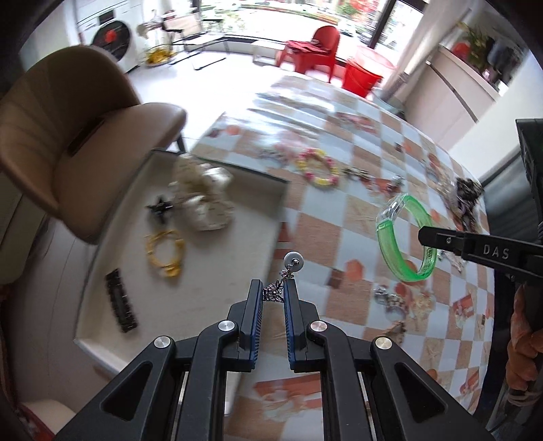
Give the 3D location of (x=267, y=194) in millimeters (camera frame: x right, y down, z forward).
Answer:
(-9, -52, 287)

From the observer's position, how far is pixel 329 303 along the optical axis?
0.251 metres

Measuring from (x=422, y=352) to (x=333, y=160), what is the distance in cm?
36.8

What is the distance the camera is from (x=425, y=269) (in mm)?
153

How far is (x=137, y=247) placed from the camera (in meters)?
0.233

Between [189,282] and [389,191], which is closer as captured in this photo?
[189,282]

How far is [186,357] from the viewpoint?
2.36 inches

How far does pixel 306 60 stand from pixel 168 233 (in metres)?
1.644

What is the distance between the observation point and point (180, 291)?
223mm

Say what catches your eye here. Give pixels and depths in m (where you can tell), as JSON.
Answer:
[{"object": "round disc", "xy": [292, 262], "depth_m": 0.133}, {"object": "tan chair", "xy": [68, 152]}, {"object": "yellow hair tie", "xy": [165, 251]}, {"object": "white dotted scrunchie", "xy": [203, 200], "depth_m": 0.245}, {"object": "grey tray", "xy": [112, 237], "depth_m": 0.218}, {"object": "black beaded clip", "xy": [122, 307], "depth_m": 0.195}]

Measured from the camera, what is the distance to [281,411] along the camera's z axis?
0.186 metres

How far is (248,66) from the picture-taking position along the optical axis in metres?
1.442

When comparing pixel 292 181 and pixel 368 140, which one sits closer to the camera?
pixel 292 181

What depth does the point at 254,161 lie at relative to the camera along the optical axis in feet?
1.038

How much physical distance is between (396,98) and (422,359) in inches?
79.63

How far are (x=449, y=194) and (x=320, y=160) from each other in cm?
33.7

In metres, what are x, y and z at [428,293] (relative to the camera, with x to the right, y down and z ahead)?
(0.266, 0.106, 0.277)

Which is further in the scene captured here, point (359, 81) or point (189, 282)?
point (359, 81)
